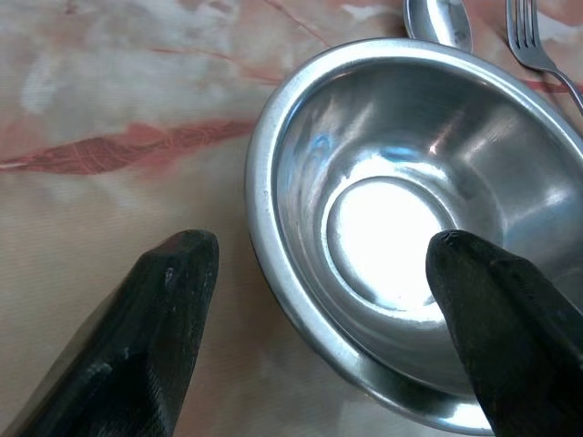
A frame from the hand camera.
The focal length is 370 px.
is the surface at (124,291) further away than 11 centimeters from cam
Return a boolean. False
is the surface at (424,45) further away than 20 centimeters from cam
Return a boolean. False
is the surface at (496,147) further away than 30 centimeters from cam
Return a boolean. False
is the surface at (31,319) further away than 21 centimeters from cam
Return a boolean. False
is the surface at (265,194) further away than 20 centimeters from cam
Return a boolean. False
